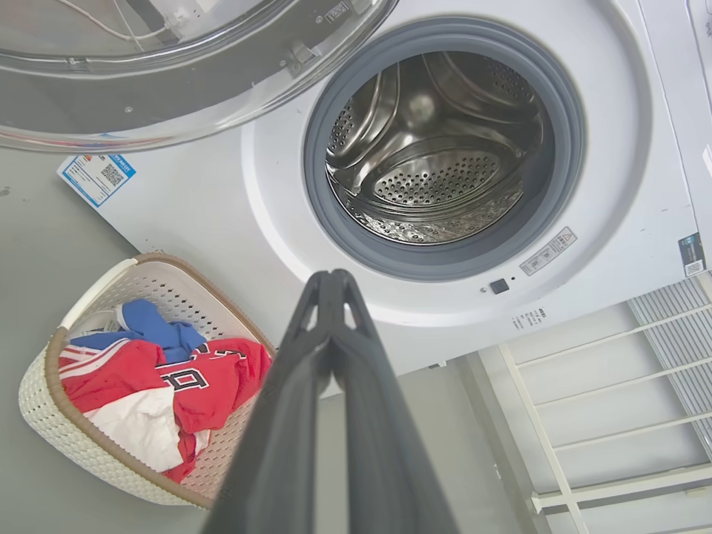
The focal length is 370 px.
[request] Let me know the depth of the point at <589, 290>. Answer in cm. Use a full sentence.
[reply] The camera sees the point at <589, 290> at a depth of 51.7 centimeters.
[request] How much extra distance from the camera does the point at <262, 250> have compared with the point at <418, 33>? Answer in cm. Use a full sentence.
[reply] The distance from the camera to the point at <262, 250> exceeds that to the point at <418, 33> by 16.6 centimeters.
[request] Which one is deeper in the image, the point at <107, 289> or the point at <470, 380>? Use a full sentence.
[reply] Between the point at <470, 380> and the point at <107, 289>, the more distant from the lens is the point at <470, 380>.
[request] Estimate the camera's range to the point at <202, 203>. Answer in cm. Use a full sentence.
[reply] The camera sees the point at <202, 203> at a depth of 52.0 centimeters.
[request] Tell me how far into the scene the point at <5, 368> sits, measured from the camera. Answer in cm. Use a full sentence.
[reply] The range from the camera to the point at <5, 368> is 41.2 centimeters.
